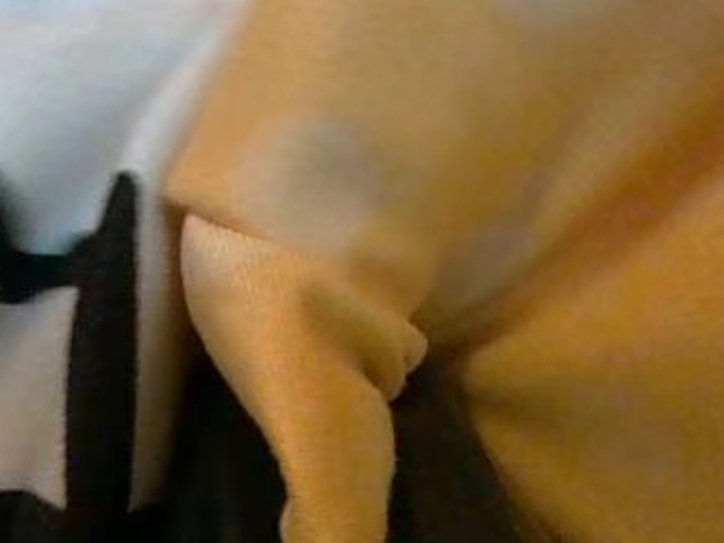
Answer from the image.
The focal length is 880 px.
| the surface at (70, 168) distance from the surface at (457, 309) | 3.8 cm |
| the surface at (131, 320) distance from viewpoint | 6.8 cm |
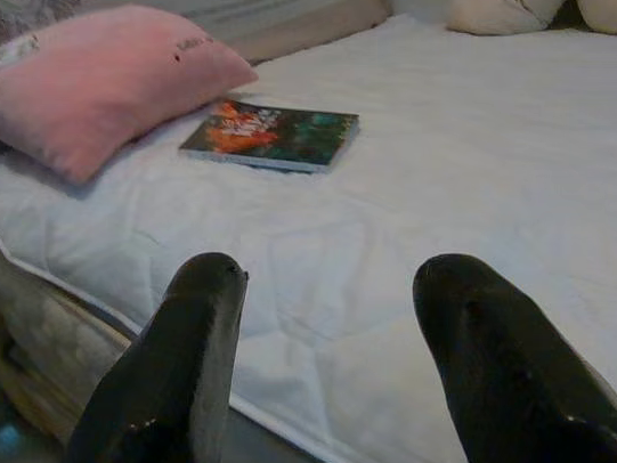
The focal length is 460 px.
| the surface at (265, 368) distance from the surface at (192, 151) | 31.1 cm |
| the surface at (264, 332) distance from viewpoint | 35.8 cm |
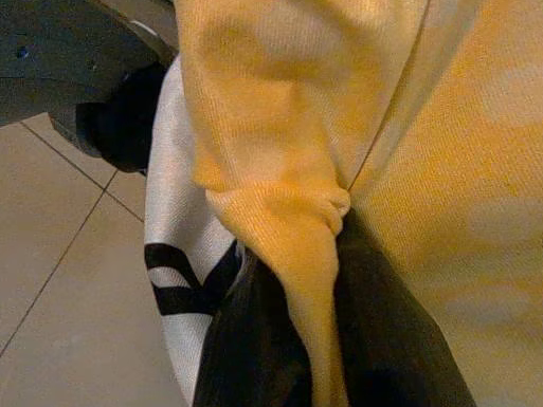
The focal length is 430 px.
| the surface at (345, 277) distance from the surface at (410, 310) | 1.1 cm |
| the surface at (350, 75) distance from viewpoint | 7.6 cm |
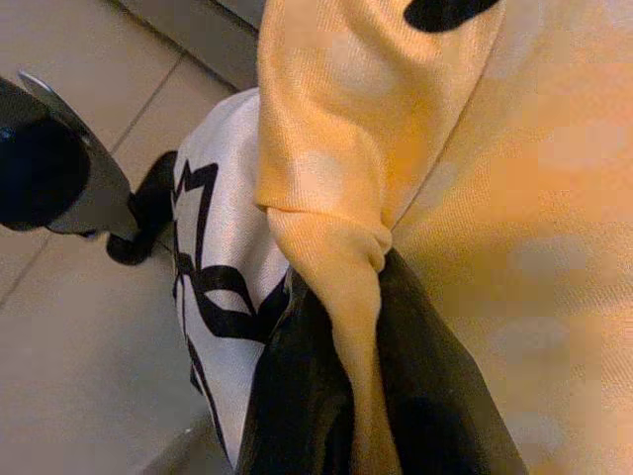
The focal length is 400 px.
| the surface at (588, 230) distance from the surface at (516, 228) | 1.3 cm |
| the surface at (490, 87) distance from viewpoint | 8.5 cm |
